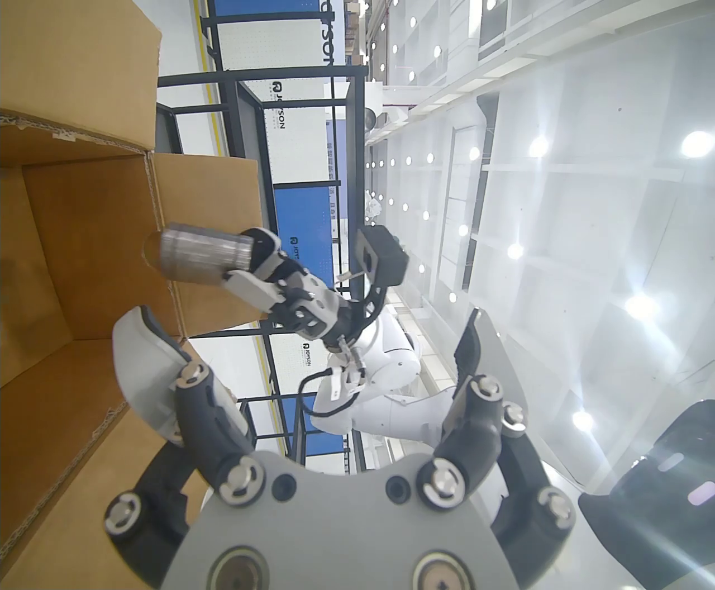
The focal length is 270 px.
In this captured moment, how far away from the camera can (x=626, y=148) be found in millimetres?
2743

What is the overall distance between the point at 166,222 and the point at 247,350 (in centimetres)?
313.7

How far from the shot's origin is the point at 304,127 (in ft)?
8.31

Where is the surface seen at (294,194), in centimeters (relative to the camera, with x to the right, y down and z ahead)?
(-49.9, -110.7, 279.7)

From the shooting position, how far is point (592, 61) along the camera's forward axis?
110.34 inches

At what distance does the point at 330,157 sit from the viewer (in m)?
2.71

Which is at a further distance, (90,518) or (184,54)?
(184,54)

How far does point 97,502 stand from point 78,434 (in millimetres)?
57

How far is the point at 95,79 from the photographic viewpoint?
18.1cm

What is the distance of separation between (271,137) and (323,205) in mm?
807

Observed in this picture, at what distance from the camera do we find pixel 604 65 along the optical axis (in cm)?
271.4

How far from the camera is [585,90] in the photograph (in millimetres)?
2948

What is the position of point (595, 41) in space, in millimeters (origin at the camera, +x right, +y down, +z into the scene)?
(3011, -3063, 2714)

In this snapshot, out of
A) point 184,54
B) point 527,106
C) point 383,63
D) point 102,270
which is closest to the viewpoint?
point 102,270

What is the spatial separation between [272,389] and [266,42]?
13.212ft

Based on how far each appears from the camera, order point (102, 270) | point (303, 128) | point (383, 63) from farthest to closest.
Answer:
point (383, 63) > point (303, 128) > point (102, 270)

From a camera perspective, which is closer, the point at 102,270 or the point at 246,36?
the point at 102,270

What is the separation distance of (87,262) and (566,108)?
4.92 m

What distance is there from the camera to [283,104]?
0.96 m

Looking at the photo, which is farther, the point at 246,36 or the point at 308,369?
the point at 308,369

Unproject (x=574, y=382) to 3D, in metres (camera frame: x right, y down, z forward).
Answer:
(3.213, 1.132, 3.526)

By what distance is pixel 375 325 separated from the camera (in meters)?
0.33

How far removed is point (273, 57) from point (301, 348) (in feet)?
10.45
